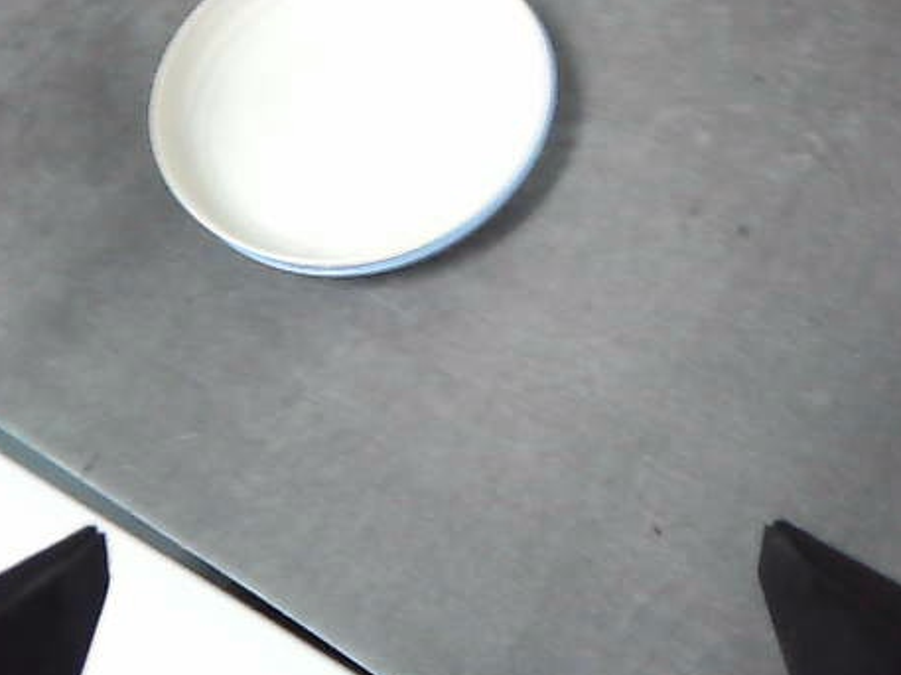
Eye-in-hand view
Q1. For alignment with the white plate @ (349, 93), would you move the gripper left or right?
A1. From what I can see, left.

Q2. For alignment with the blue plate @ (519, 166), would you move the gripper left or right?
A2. From what I can see, right.

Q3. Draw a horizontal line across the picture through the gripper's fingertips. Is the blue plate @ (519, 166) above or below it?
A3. In the picture, the blue plate @ (519, 166) is above the gripper's fingertips.

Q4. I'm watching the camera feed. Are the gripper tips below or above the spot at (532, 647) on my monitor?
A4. The gripper tips appear above the spot at (532, 647) in the camera image.

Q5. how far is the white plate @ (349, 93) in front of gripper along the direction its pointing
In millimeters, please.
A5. 389 millimeters or so.

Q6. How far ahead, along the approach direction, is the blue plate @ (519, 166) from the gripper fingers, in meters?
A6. About 0.318 meters along the axis.

